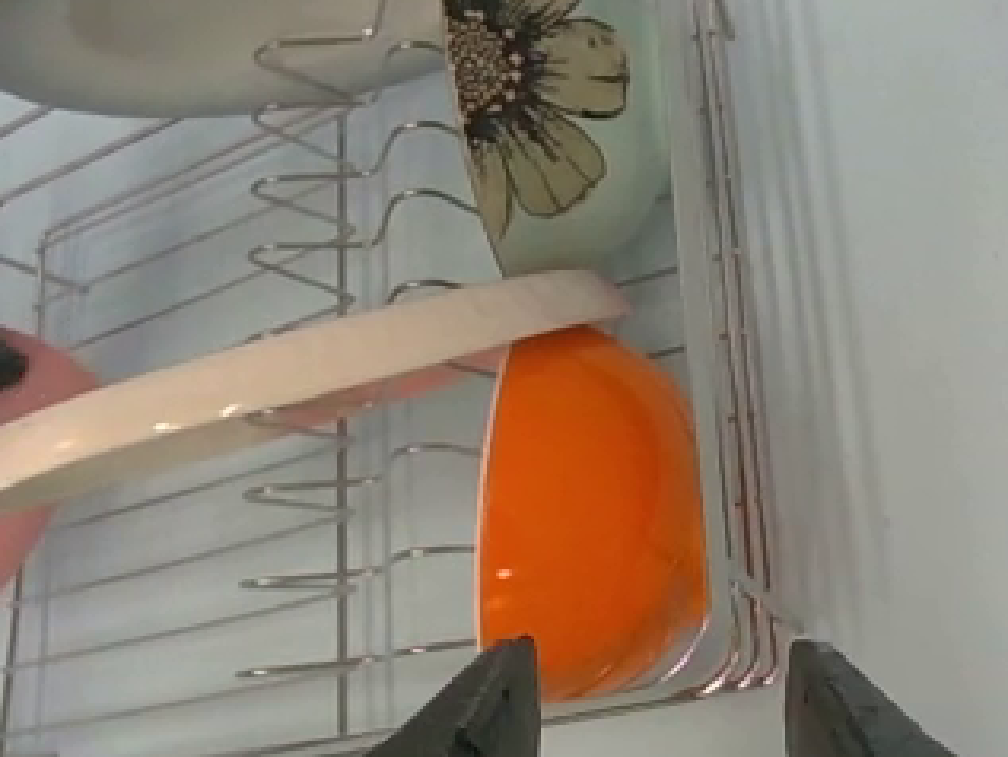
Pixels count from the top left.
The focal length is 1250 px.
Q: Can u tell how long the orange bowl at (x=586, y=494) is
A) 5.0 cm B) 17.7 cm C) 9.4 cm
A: C
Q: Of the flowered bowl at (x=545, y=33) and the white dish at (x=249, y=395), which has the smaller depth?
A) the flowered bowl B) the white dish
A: B
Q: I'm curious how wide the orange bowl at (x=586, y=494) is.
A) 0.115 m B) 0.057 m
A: B
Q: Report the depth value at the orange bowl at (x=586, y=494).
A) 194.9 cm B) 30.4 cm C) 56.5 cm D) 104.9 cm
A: B
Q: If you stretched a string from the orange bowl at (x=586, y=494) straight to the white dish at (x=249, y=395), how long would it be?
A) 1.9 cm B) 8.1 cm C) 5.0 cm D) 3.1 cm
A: B
